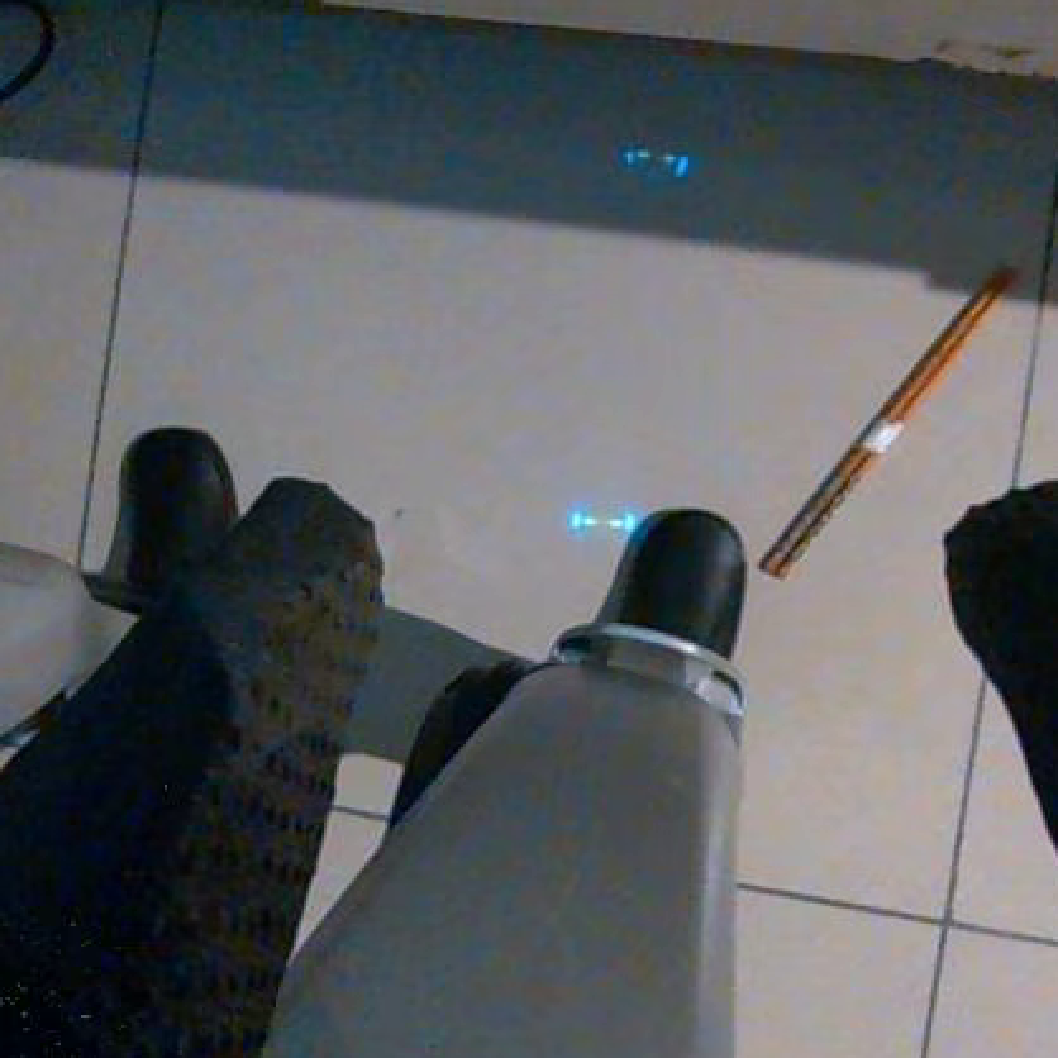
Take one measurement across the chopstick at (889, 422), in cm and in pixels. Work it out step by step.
Actual size ≈ 22.6 cm
Opposite edges: (769, 572), (1011, 270)
Size in pixels = sqrt((1011 - 769)^2 + (572 - 270)^2) = 387 px
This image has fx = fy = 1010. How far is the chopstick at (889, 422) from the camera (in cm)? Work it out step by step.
Distance from the camera = focal length * actual size / size in pixels = 1010 * 22.6 / 387 = 59.0 cm
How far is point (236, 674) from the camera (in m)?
0.07
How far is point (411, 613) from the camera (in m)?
0.63
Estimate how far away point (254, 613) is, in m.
0.07
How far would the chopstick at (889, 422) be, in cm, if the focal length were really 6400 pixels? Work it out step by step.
Distance from the camera = focal length * actual size / size in pixels = 6400 * 22.6 / 387 = 373.7 cm
